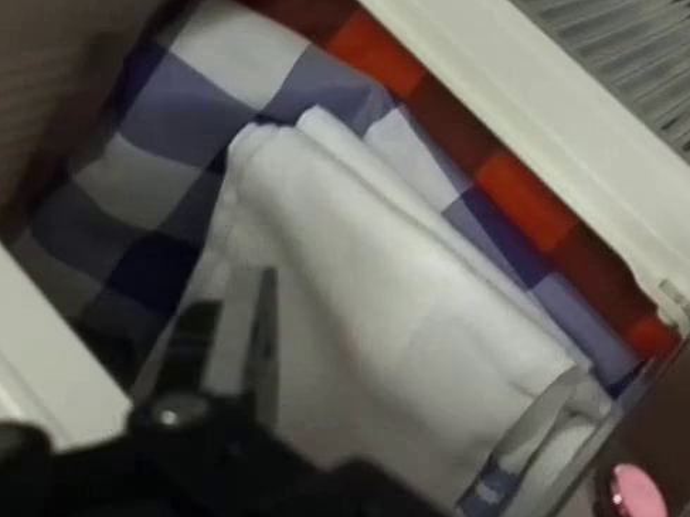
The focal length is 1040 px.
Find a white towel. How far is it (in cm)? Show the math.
Position in the image: (421, 359)
Opposite edges: (223, 186), (493, 457)
Span in pixels = √((493 - 223)² + (457 - 186)²) = 383 px
True span ≈ 14.7 cm
Depth = focal length × true span / span in pixels = 1040 × 14.7 / 383 = 39.9 cm
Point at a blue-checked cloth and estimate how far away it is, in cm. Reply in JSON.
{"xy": [225, 72], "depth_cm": 41.4}
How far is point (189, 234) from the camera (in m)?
0.44
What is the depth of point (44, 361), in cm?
19.6
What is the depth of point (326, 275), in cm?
39.2
